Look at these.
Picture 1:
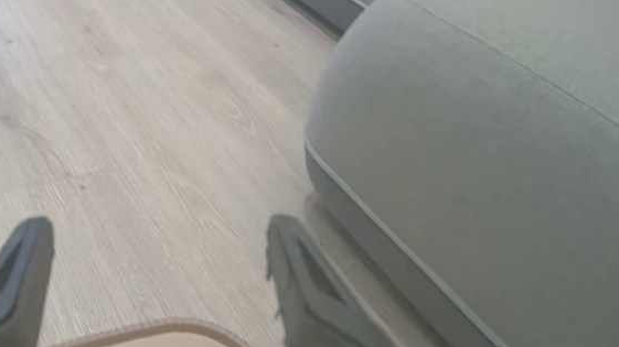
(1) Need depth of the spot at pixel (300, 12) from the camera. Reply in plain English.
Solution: Somewhere near 135.7 centimetres.
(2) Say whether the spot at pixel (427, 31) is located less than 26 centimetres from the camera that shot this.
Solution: No.
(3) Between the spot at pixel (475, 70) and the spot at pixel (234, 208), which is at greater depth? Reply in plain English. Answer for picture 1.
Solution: The spot at pixel (234, 208) lies farther out.
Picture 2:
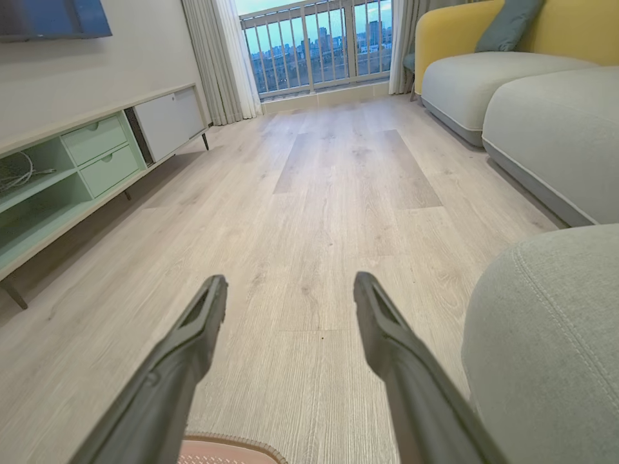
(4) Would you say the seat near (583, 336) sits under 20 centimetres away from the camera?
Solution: No.
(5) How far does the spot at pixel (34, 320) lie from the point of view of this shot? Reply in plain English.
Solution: Close to 98.8 centimetres.
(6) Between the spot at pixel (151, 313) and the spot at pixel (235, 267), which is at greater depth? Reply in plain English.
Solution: I'd go with the spot at pixel (235, 267).
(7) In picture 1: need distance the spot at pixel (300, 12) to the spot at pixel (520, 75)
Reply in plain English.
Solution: Approximately 90.0 centimetres.
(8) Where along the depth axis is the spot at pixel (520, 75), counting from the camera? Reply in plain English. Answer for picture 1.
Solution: Somewhere near 53.8 centimetres.
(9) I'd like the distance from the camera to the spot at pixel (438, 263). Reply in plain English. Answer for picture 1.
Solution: Approximately 61.5 centimetres.
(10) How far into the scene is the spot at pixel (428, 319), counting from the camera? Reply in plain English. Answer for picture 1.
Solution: Looks like 67.5 centimetres.
